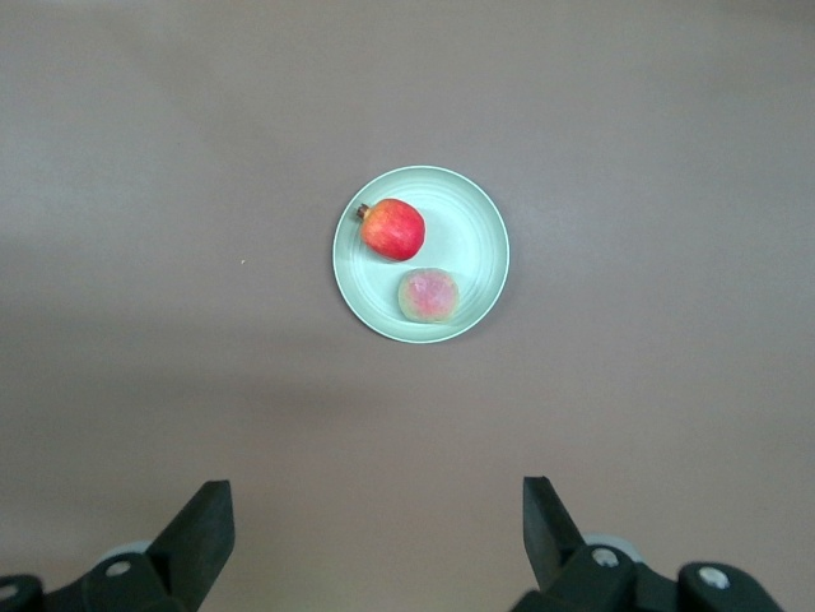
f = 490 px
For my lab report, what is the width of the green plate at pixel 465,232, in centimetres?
approximately 22.6 cm
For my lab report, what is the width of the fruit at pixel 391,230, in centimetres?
approximately 7.6 cm
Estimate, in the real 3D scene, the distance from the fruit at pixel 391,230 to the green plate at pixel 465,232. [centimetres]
approximately 11.1 cm
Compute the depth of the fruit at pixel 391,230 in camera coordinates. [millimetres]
approximately 588 mm
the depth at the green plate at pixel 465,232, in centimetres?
approximately 64.6 cm
